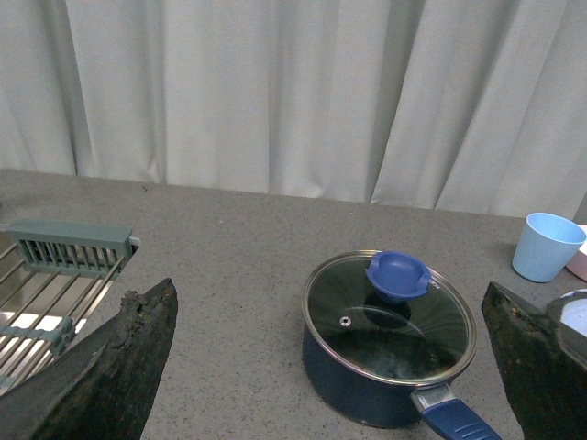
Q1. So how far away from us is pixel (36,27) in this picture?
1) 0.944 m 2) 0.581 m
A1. 2

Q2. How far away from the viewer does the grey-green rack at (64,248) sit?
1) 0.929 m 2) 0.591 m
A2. 2

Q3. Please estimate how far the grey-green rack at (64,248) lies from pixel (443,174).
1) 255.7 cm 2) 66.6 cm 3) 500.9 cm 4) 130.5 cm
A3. 2

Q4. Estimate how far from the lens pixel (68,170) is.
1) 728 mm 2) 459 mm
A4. 1

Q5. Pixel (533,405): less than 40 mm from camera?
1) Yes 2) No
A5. 2

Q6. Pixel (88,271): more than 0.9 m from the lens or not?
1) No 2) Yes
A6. 1

